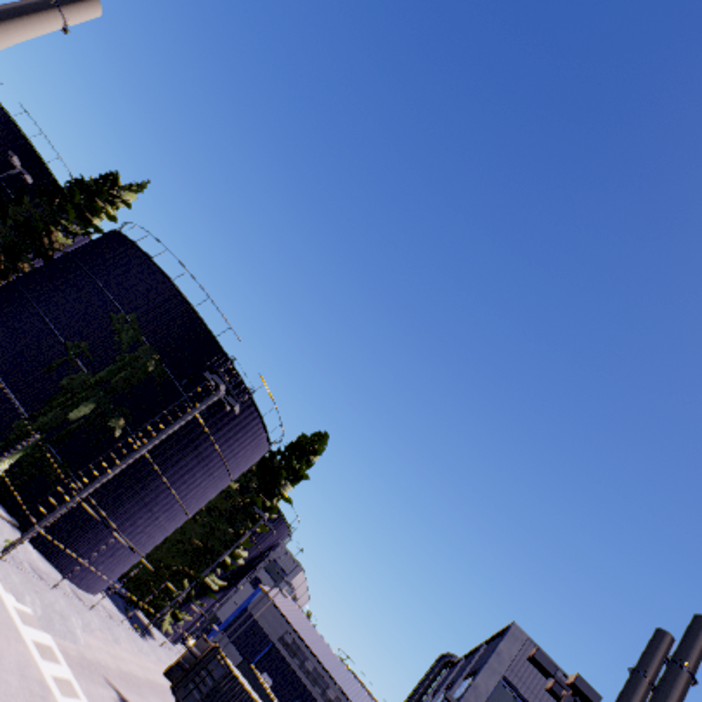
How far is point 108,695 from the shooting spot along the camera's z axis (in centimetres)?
2532

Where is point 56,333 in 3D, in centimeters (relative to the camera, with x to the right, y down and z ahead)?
(-1512, -128, 3036)

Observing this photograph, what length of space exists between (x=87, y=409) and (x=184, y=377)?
16.0 feet

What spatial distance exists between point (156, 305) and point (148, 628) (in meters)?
25.9

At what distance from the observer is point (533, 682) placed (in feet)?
100

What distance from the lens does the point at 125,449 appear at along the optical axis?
1213 inches

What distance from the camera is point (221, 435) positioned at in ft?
112

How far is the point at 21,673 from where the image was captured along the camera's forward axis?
1879 centimetres

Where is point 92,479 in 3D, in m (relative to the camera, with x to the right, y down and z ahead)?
(-12.72, 5.96, 30.23)

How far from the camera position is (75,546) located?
30821mm

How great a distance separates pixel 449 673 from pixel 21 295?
42.6 meters

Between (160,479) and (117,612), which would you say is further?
(117,612)

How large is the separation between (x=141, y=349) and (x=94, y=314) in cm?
317

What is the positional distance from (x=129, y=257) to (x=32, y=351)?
709 centimetres

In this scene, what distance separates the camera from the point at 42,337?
99.3 feet

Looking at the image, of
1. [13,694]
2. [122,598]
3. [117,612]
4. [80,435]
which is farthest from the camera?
[122,598]

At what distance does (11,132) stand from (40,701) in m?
37.2

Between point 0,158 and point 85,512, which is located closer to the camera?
point 85,512

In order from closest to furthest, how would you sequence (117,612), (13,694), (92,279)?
(13,694), (92,279), (117,612)

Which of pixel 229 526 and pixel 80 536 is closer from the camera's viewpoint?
pixel 80 536

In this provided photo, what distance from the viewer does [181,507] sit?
34997 mm

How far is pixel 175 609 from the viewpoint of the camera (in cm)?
4175

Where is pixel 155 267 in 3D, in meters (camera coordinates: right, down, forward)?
(-11.18, -5.15, 32.71)
